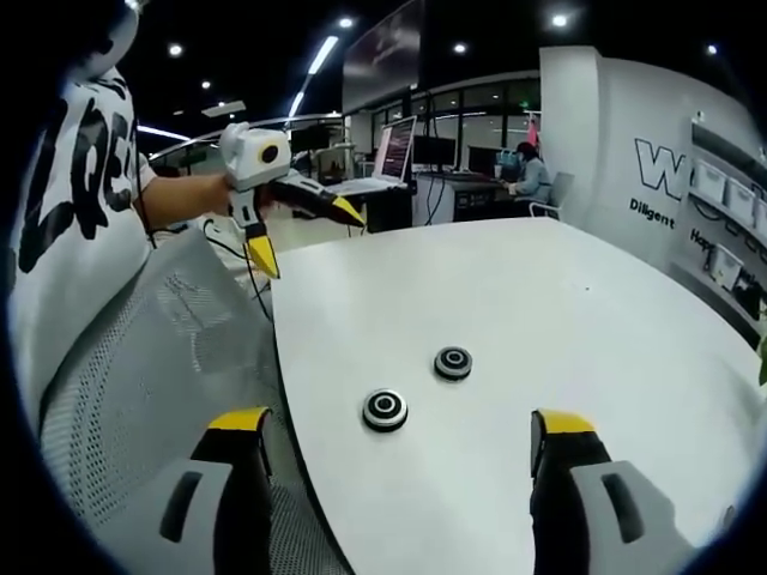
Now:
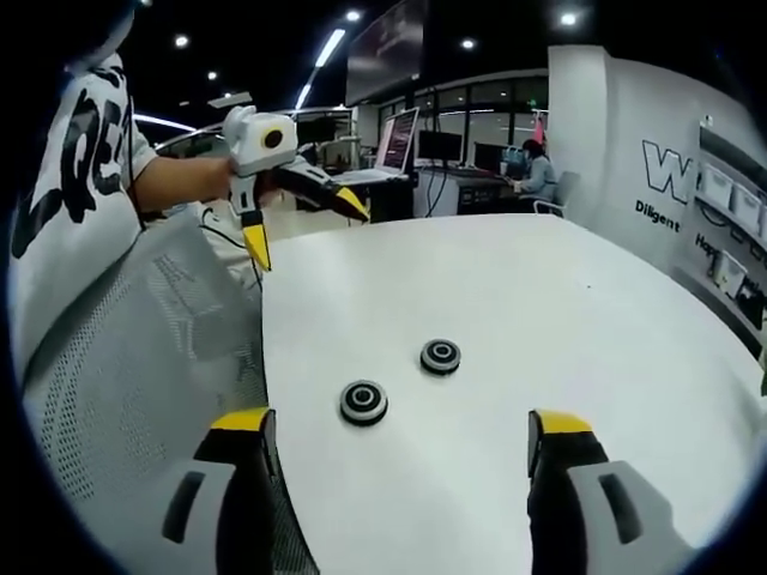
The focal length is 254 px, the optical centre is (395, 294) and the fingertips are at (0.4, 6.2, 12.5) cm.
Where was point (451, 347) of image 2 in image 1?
[463, 354]
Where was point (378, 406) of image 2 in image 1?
[399, 413]
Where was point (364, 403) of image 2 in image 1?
[386, 410]
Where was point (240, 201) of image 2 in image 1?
[242, 215]
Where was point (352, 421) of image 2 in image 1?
[375, 427]
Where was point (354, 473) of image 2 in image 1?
[380, 477]
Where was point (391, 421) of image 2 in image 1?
[411, 426]
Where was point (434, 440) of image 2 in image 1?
[452, 442]
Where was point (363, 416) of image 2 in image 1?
[386, 423]
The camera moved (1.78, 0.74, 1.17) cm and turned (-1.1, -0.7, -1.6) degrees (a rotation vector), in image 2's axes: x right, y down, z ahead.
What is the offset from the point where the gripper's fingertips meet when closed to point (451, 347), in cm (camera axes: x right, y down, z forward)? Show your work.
Match in image 1: (463, 354)
Lens distortion: too large to triangulate
Estimated depth ≈ 26.4 cm
Right of the camera ≈ 6.0 cm
Down from the camera ≈ 5.8 cm
From the fingertips = (right, down, depth) − fingertips = (6.0, 5.8, 26.4) − (0.4, 6.2, 12.5) = (5.6, -0.4, 13.9) cm
Is that point where the fingertips would close? no
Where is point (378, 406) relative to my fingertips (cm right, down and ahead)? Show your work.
Match in image 1: (399, 413)
Lens distortion: too large to triangulate
Estimated depth ≈ 20.4 cm
Right of the camera ≈ -1.5 cm
Down from the camera ≈ 9.7 cm
From the fingertips = (right, down, depth) − fingertips = (-1.5, 9.7, 20.4) − (0.4, 6.2, 12.5) = (-1.9, 3.5, 7.9) cm
Is that point where the fingertips would close? no
